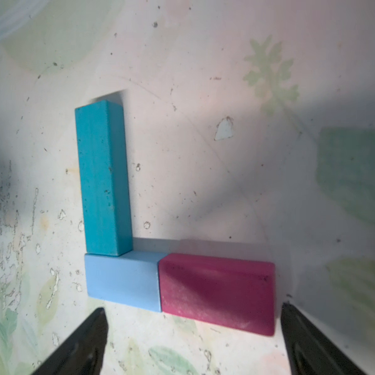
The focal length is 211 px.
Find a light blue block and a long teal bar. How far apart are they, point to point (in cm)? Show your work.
Light blue block: at (123, 280), depth ≈ 12.8 cm
Long teal bar: at (103, 178), depth ≈ 12.8 cm
Difference across the image ≈ 5.9 cm
Depth difference = 12.8 - 12.8 = 0.0 cm
Straight-line distance = √(difference across the image² + depth difference²) = √(5.9² + 0.0²) = 5.9 cm
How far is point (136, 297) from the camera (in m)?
0.125
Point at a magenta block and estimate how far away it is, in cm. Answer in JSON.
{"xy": [217, 292], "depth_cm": 10.3}
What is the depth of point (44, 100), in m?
0.175
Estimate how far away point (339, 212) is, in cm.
9.2
